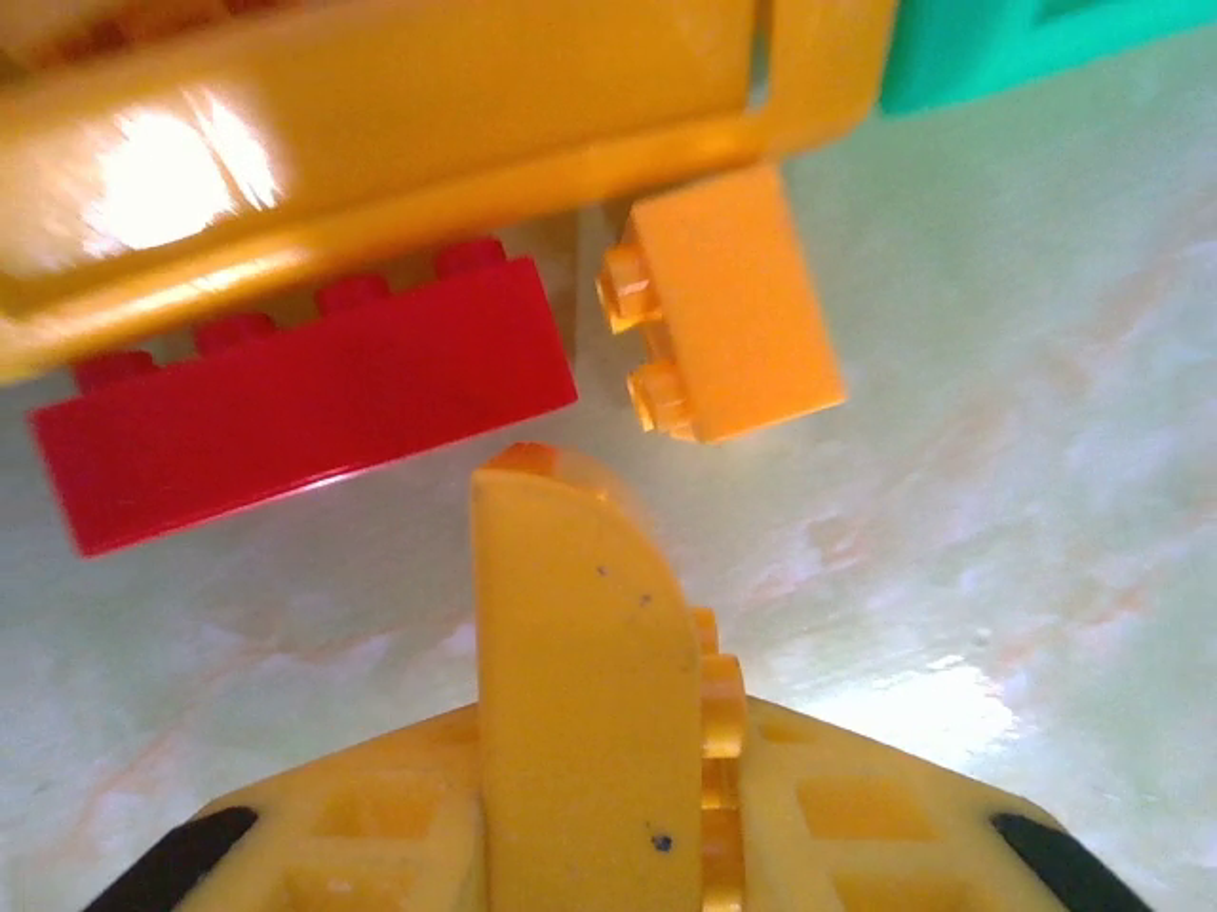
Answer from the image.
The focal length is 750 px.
the red lego located at column 305, row 409 broader than 0.38 in
Return JSON. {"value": true}
Give me the depth of the orange bin located at column 381, row 133. Measure in inches. Round it. Return JSON. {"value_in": 3}
What's the camera depth reading for the red lego located at column 305, row 409 (inches)? Round it. Return JSON. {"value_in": 4}
